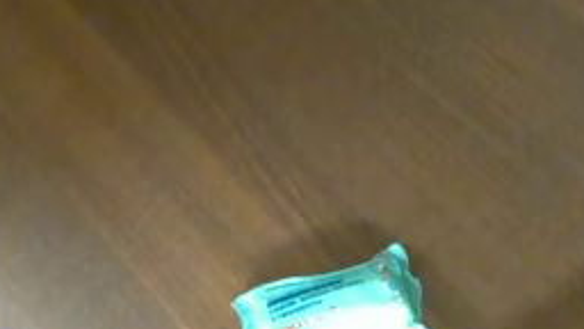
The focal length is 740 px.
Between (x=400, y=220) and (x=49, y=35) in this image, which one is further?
(x=49, y=35)

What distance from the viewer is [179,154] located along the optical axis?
546 millimetres

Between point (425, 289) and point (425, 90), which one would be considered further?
point (425, 90)

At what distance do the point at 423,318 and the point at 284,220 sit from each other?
0.11 metres

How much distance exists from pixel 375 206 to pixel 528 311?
120 millimetres

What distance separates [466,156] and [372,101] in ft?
0.26

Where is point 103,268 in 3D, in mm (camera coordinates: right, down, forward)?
(-133, 73, 514)

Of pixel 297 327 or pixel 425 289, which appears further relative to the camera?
pixel 425 289

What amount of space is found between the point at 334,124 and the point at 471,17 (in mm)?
140

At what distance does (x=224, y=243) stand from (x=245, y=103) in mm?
110

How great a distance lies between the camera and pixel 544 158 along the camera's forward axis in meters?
0.54

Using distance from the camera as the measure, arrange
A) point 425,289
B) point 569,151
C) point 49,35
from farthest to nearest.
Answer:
point 49,35 > point 569,151 > point 425,289

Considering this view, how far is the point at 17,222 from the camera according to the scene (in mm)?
529

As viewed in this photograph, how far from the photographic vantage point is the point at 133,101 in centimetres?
56.4

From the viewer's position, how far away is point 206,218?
0.53 metres

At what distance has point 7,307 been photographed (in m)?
0.51

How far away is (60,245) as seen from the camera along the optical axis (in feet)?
1.71

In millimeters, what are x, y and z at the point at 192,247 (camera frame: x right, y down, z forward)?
(-71, 58, 518)

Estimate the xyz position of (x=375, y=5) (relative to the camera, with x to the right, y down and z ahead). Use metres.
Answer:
(0.064, -0.125, 0.590)

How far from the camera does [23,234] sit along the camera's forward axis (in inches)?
20.68

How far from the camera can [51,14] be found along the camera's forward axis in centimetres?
59.8

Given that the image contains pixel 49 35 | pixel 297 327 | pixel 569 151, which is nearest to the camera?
pixel 297 327

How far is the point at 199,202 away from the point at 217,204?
0.53 inches
